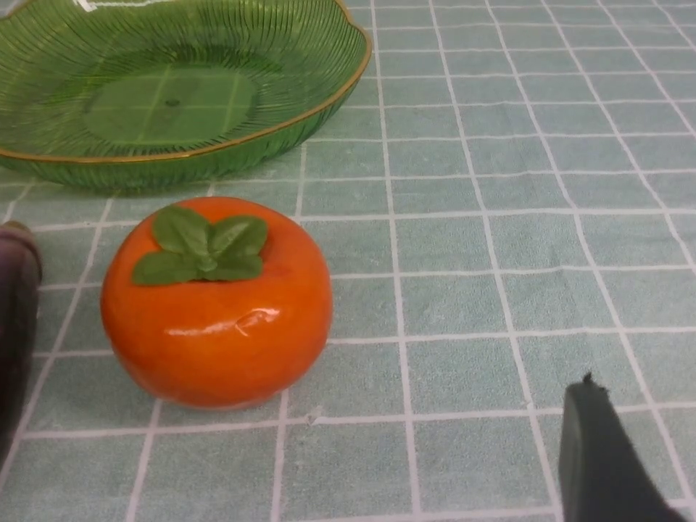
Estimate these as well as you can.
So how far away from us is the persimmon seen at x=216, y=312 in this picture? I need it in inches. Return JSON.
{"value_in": 9}
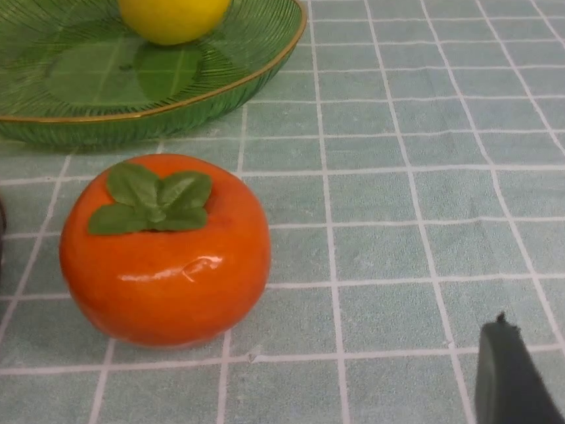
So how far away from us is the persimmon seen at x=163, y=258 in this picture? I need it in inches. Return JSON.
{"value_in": 9}
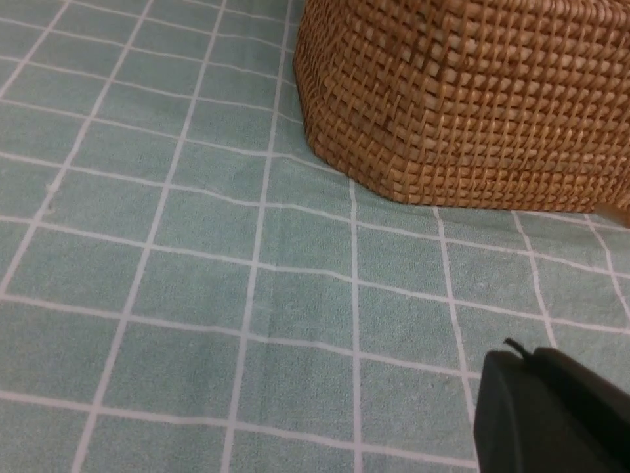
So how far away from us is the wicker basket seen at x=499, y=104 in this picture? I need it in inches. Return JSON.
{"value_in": 11}
